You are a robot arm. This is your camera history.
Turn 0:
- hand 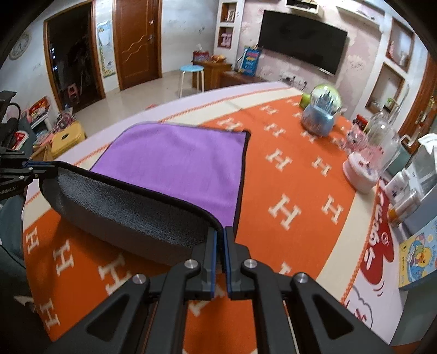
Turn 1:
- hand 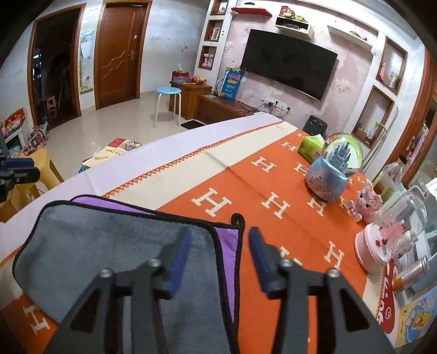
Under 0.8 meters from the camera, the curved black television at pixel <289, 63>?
No.
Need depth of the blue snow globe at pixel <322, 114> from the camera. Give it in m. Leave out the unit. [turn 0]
0.36
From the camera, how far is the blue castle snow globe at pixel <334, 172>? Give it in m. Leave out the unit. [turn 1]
0.29
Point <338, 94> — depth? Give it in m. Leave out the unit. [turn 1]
1.23
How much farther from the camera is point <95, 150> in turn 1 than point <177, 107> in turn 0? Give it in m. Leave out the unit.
0.96
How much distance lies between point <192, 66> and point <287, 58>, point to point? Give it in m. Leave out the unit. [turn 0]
1.24
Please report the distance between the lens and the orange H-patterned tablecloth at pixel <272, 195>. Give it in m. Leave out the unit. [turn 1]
0.30
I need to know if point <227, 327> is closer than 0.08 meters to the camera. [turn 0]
No.
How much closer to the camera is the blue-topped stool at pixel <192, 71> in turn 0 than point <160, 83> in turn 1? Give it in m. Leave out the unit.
1.18
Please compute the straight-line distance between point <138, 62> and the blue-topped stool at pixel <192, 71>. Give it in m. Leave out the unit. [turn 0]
1.64
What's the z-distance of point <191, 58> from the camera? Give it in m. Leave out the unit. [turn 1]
2.80
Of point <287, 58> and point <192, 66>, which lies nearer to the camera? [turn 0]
point <287, 58>
